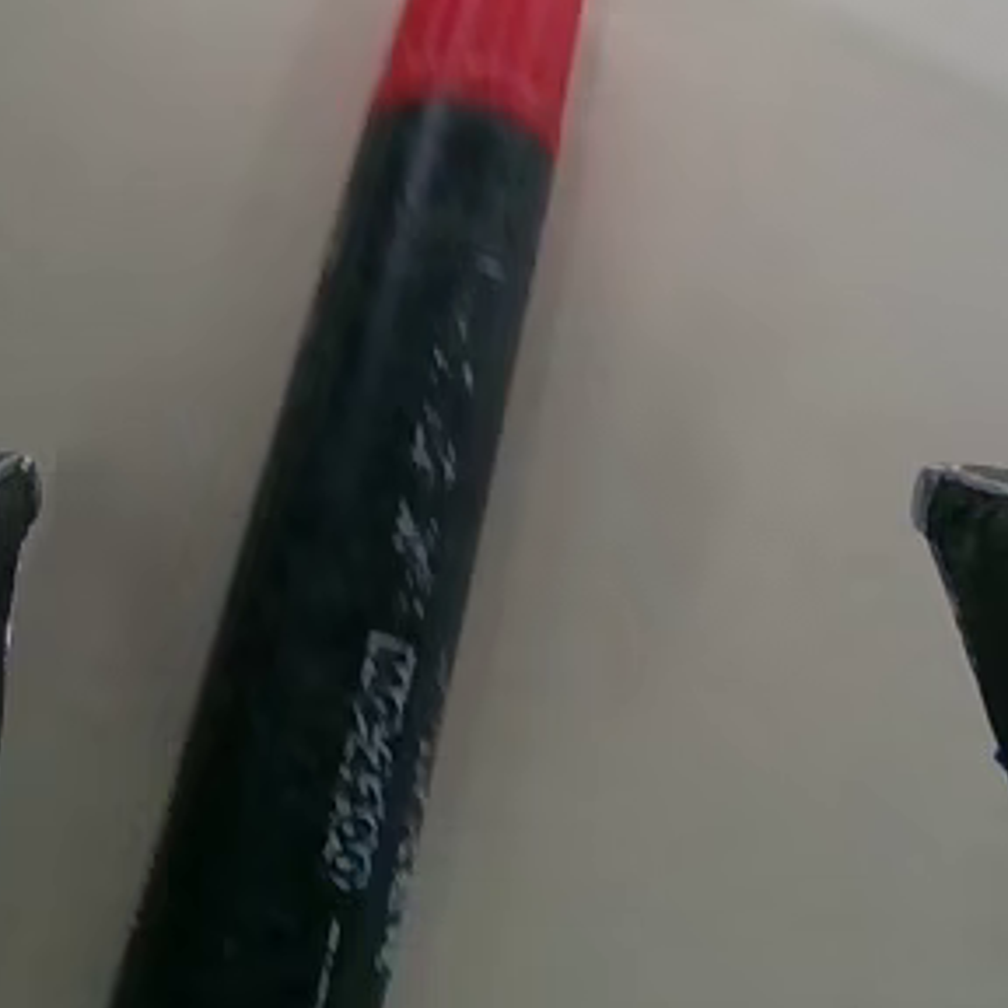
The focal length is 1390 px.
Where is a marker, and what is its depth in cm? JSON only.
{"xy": [264, 936], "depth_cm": 9.0}
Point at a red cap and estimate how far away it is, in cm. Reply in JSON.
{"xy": [488, 26], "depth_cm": 12.7}
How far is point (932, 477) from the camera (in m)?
0.100
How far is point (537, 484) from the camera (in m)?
0.122
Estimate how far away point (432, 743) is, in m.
0.100
